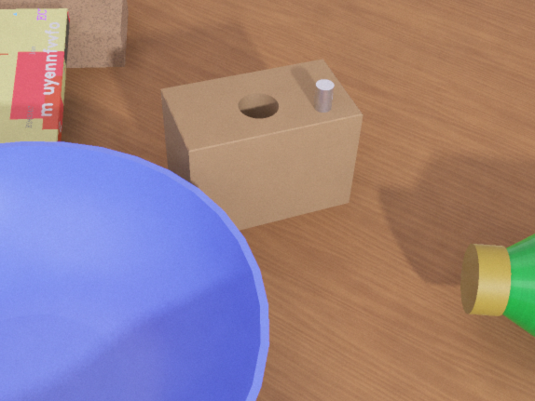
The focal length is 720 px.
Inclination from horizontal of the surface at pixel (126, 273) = 38 degrees
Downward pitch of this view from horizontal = 45 degrees
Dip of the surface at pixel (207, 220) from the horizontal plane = 71 degrees
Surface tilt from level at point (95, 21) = 0 degrees
